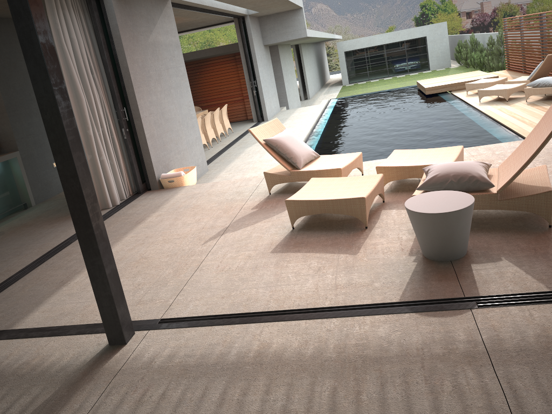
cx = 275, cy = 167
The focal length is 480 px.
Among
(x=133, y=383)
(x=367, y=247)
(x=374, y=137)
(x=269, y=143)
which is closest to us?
(x=133, y=383)

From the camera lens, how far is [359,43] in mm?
30408

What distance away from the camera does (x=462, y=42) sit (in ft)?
92.7

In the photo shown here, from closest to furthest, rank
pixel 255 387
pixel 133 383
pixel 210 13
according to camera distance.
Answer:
pixel 255 387, pixel 133 383, pixel 210 13

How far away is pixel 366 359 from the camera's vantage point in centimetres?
244

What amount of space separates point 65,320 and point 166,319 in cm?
88

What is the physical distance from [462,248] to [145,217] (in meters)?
3.84

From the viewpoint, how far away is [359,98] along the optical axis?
16516 millimetres

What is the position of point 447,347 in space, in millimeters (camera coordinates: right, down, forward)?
(866, 916, 2411)

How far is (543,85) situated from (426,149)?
6083mm

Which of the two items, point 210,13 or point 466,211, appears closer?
point 466,211

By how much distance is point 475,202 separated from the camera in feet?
12.2

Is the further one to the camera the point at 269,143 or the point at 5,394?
the point at 269,143

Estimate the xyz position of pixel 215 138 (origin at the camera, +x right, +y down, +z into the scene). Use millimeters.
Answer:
(-1542, -723, 12218)

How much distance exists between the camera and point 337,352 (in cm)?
254

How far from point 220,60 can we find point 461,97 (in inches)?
404

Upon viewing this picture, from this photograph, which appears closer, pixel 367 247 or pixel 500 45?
pixel 367 247

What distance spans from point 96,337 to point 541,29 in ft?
44.7

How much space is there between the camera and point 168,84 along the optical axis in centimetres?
804

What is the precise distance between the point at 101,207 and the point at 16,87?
8.97ft

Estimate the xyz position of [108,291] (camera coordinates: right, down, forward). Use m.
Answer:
(-1.03, 0.76, 2.93)

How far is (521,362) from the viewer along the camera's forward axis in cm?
221

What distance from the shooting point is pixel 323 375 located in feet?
7.80
